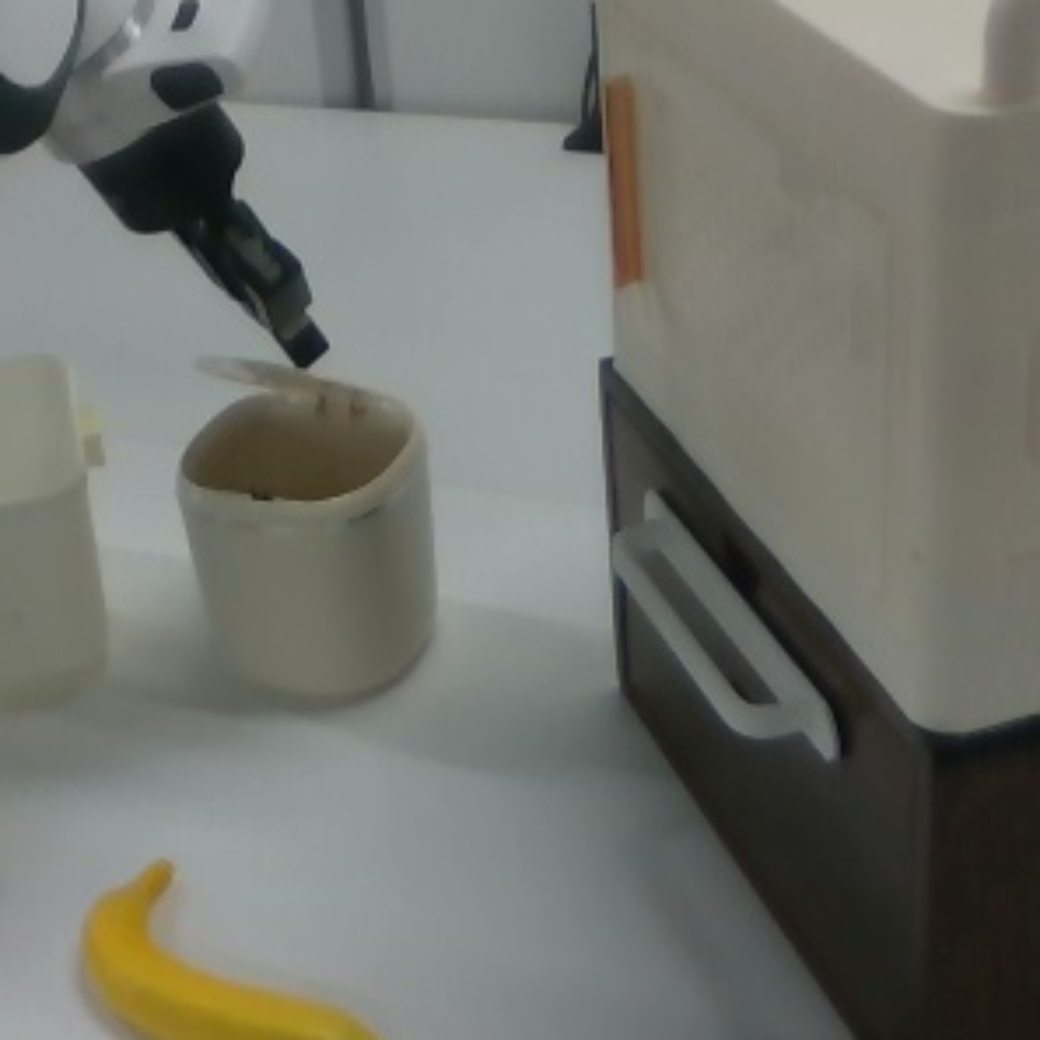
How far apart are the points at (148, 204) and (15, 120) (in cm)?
14.1
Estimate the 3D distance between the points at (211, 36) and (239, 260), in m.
0.130
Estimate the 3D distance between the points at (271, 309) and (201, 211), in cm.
6.3
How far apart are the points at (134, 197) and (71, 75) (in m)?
0.077
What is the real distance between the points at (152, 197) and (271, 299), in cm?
7.8
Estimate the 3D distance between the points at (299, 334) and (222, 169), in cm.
11.6
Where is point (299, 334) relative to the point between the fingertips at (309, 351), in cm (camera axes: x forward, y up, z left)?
-2.5, 0.7, 0.6
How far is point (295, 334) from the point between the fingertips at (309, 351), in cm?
2.8
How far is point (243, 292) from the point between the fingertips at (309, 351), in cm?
6.9
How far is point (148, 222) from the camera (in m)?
1.040
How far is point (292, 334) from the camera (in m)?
1.116
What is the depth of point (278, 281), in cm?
104.5
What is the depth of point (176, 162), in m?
1.018
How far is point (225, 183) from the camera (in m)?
1.036
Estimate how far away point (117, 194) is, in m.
1.030
